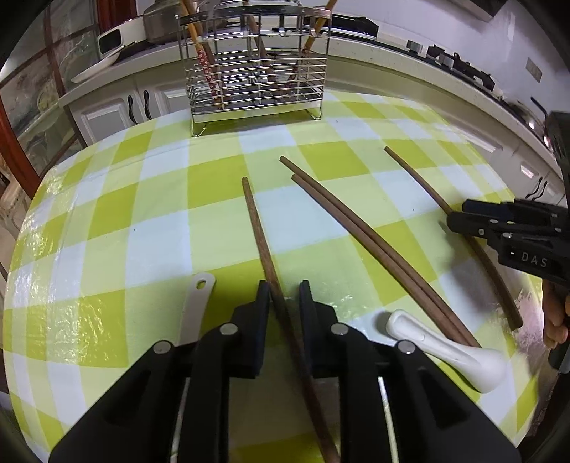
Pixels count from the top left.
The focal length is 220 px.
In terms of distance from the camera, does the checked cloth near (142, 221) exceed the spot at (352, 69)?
No.

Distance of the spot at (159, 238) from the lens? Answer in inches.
5.9 in or so.

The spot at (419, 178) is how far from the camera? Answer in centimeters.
About 19.9 cm.

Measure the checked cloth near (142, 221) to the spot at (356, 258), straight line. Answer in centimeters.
Estimated: 17.2 cm.

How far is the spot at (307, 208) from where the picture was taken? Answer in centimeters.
Around 16.8 cm.

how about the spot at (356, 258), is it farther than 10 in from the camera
No.

